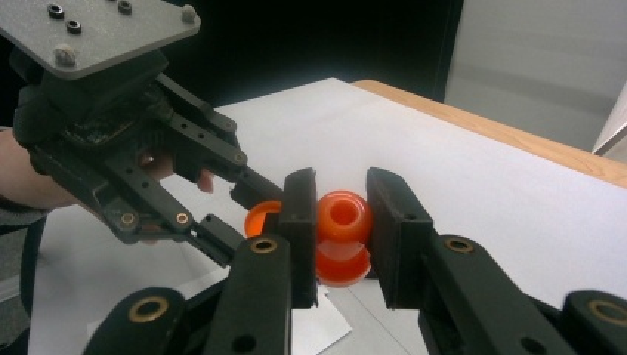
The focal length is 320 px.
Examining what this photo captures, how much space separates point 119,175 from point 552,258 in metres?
0.305

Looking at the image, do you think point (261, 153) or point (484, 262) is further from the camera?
point (261, 153)

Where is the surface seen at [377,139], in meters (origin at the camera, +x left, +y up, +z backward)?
(-0.087, 0.050, -0.432)

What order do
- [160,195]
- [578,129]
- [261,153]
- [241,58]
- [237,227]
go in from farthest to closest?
[578,129]
[241,58]
[261,153]
[237,227]
[160,195]

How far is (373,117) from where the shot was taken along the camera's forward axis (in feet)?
1.604

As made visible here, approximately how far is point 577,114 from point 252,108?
1.492m

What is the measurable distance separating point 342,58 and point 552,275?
0.866m

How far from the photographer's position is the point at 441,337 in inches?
2.54

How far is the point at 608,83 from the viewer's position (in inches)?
49.25

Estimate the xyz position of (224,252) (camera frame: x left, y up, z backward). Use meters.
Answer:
(0.042, -0.036, -0.152)

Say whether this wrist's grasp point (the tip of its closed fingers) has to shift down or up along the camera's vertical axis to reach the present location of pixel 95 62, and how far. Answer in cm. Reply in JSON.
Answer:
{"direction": "up", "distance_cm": 4.6}

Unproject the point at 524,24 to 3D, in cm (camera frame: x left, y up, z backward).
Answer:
(-89.2, 64.5, -134.6)

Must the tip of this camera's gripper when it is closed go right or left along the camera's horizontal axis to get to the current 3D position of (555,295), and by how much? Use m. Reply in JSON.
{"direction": "right", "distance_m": 0.163}

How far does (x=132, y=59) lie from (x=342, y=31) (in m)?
0.909

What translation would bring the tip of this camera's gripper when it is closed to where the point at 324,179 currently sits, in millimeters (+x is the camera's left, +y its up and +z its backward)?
(-4, 4, -246)

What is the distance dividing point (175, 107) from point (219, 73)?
566 mm

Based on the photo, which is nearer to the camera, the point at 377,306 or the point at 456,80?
the point at 377,306

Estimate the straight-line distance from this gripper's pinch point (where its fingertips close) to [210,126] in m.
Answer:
0.102

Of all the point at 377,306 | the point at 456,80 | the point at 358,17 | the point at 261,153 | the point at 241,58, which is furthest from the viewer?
the point at 456,80

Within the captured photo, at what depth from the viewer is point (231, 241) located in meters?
0.150

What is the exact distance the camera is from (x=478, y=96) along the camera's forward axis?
5.312 ft

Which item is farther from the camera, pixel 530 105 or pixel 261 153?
pixel 530 105

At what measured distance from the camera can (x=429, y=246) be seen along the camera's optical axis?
0.072m

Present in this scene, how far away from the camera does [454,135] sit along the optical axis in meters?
0.434

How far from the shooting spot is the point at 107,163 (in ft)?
0.478

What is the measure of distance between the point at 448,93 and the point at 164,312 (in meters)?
1.884

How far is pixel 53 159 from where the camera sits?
137mm
